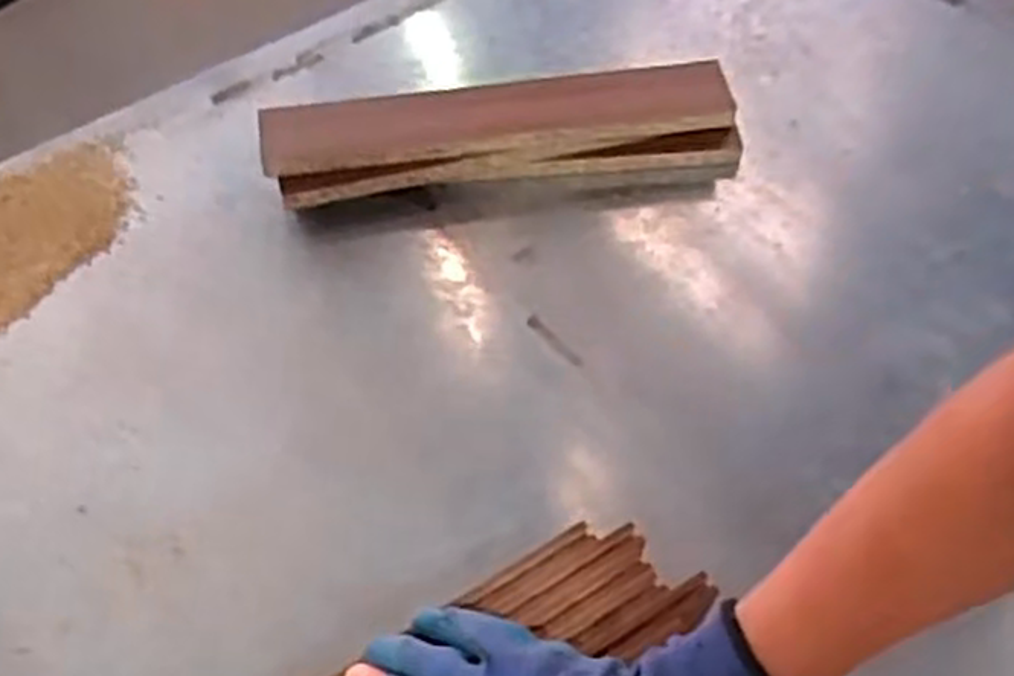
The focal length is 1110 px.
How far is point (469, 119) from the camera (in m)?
0.79
